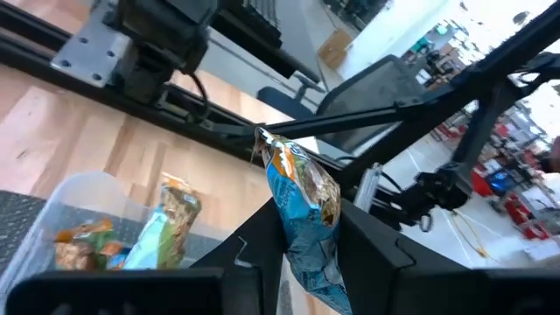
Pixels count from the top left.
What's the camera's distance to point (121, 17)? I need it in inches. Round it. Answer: Around 11 in.
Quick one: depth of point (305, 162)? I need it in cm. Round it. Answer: Around 9 cm.
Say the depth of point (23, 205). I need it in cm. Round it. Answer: Around 22 cm.
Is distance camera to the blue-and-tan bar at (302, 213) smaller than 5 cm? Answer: No.
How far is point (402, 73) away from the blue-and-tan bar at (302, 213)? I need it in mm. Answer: Around 1542 mm.
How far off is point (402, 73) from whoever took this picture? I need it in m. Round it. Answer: Around 1.43 m.
